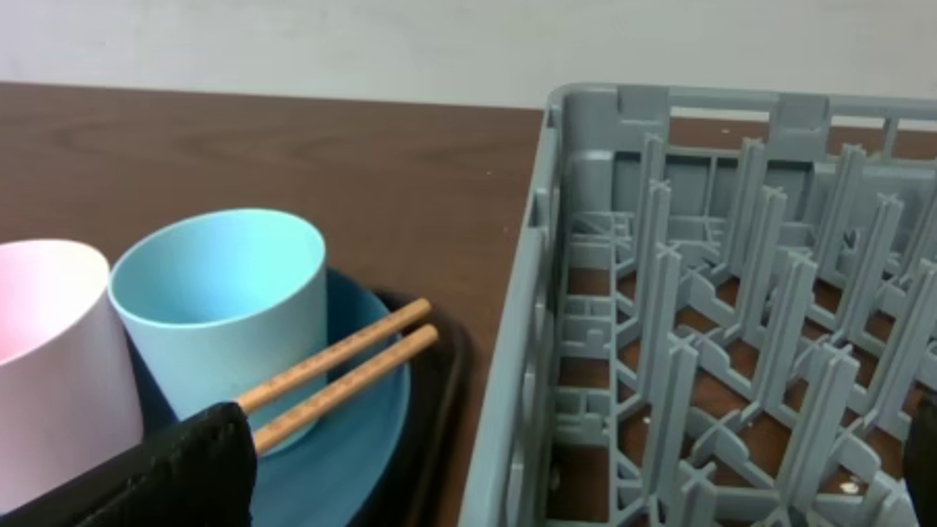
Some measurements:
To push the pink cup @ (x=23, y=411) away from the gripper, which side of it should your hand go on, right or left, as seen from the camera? right
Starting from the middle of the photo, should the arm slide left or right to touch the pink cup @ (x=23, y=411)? left
